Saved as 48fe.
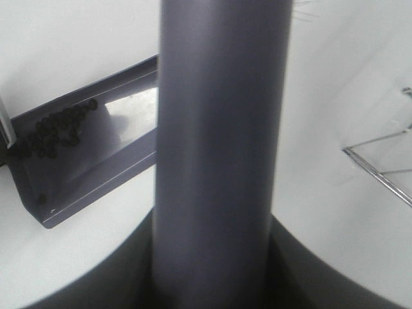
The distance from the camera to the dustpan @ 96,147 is thirty-four centimetres.
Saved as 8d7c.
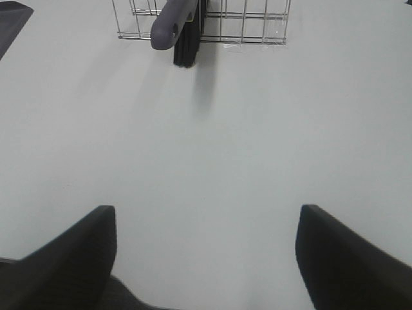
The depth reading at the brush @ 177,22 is thirty-seven centimetres.
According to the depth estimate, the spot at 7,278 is seven centimetres from the camera.
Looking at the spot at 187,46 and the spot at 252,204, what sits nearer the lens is the spot at 252,204.
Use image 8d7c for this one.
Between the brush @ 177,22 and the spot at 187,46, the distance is fourteen centimetres.
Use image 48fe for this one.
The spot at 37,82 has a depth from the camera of thirty-five centimetres.
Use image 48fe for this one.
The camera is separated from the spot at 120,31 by thirty-four centimetres.
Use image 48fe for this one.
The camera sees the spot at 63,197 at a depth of thirty-four centimetres.
